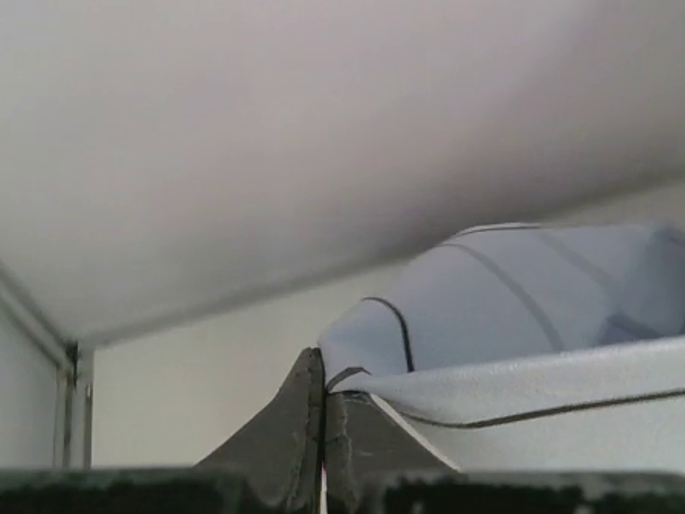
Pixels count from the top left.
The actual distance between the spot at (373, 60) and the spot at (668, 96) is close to 354 millimetres.
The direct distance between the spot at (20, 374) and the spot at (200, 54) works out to 394 millimetres.
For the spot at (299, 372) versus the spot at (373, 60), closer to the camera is the spot at (299, 372).
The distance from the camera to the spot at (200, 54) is 501 millimetres.
